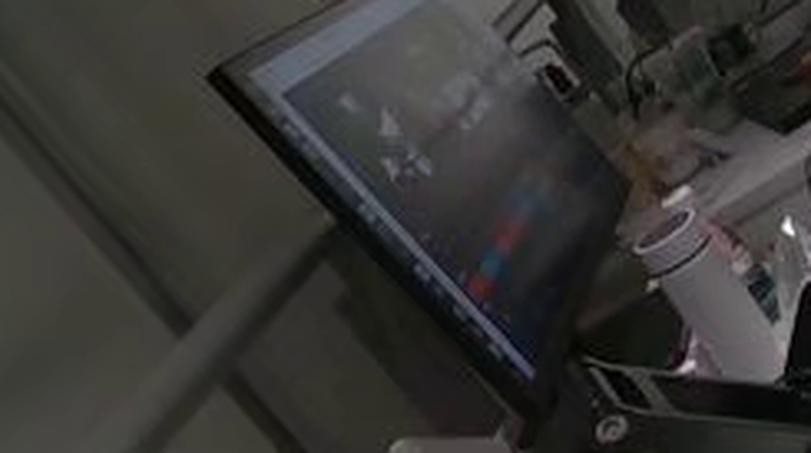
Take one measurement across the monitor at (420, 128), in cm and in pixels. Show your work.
Actual size ≈ 37.1 cm
Opposite edges: (315, 16), (582, 301)
Size in the image = √((582 - 315)² + (301 - 16)²) = 391 px
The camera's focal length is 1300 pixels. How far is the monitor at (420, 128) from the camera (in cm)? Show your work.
Distance from the camera = focal length × actual size / size in the image = 1300 × 37.1 / 391 = 123.4 cm
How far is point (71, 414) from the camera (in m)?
1.225
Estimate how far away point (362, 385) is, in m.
1.652
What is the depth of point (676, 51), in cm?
200.4
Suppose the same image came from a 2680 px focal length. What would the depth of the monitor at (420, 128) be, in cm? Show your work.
Distance from the camera = focal length × actual size / size in the image = 2680 × 37.1 / 391 = 254.3 cm
